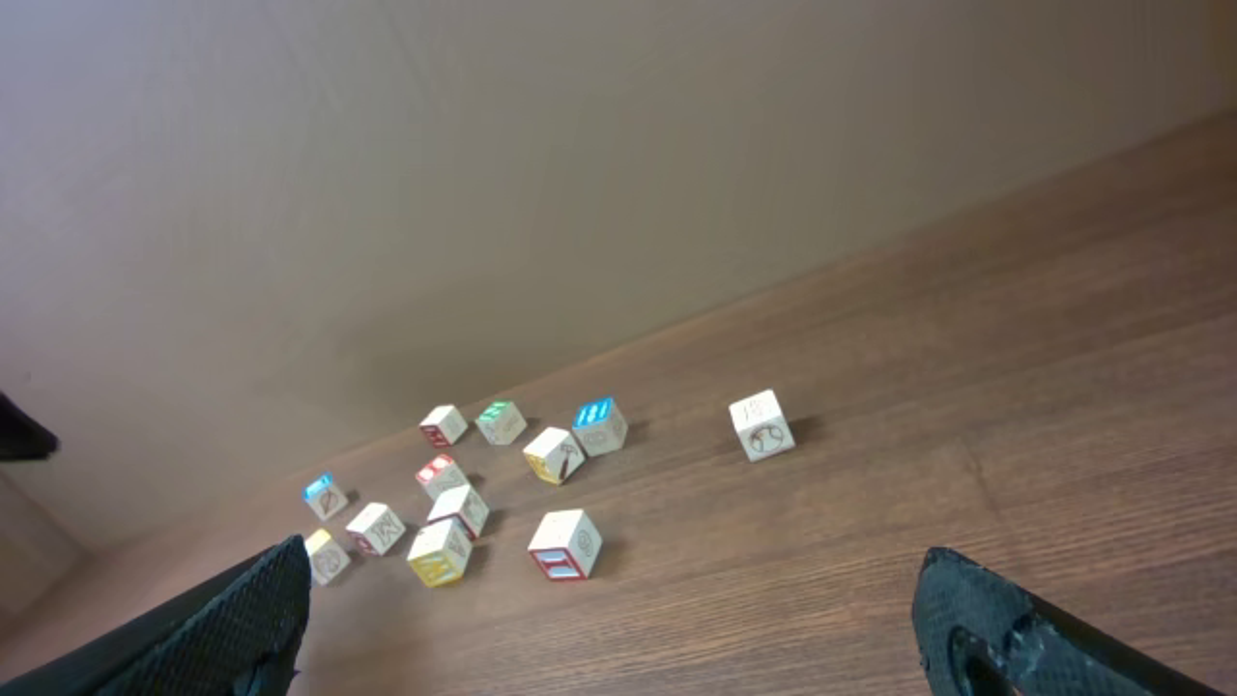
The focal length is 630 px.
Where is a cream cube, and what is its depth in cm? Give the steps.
Pixel: (565, 550)
Endpoints: (550, 579), (583, 513)
Size in the image = √((583 - 550)² + (579 - 513)²) = 74 px
True size ≈ 4.5 cm
Distance from the camera = focal length · true size / size in the image = 630 · 4.5 / 74 = 38.3 cm
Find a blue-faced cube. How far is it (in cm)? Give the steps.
Pixel: (600, 426)
Endpoints: (589, 405), (612, 451)
Size in the image = √((612 - 589)² + (451 - 405)²) = 51 px
True size ≈ 4.0 cm
Distance from the camera = focal length · true size / size in the image = 630 · 4.0 / 51 = 49.4 cm
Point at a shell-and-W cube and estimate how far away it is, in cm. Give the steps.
Pixel: (551, 453)
Endpoints: (538, 435), (569, 474)
Size in the image = √((569 - 538)² + (474 - 435)²) = 50 px
True size ≈ 3.8 cm
Distance from the camera = focal length · true size / size in the image = 630 · 3.8 / 50 = 47.9 cm
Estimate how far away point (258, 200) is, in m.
0.627
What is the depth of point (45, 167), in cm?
63.1
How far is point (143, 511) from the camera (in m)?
0.852
